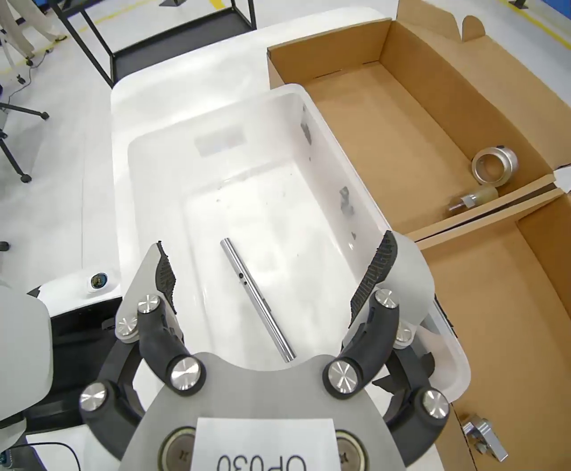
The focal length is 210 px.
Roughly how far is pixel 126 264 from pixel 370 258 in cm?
29.6

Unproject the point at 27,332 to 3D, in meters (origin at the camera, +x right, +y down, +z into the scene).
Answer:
(-0.304, 0.127, 0.258)

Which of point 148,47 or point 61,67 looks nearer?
point 148,47

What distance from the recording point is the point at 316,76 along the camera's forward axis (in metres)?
0.354

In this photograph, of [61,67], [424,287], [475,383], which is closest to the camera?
[424,287]

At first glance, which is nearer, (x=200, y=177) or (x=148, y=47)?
(x=200, y=177)

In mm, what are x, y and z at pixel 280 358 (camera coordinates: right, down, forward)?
(10, 132, 223)

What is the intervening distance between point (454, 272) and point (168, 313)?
0.288m

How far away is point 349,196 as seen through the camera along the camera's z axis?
0.204 m

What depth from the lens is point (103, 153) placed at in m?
1.279

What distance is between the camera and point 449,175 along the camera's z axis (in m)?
0.274

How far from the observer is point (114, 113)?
1.311 ft

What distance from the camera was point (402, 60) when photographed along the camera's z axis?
0.321 m

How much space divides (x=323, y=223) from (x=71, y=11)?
1200 mm

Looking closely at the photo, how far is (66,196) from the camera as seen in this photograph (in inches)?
47.37

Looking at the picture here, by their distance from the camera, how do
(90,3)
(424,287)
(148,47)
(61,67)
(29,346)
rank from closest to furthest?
(424,287), (29,346), (90,3), (148,47), (61,67)

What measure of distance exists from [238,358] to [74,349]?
1.984ft

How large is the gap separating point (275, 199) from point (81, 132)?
5.762 ft

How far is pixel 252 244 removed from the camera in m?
0.272

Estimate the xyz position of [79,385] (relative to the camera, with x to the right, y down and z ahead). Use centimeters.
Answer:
(-47.0, 38.2, 51.3)

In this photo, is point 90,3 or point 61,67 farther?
point 61,67

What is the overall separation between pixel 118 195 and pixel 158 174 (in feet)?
0.365

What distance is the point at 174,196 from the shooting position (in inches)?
12.24
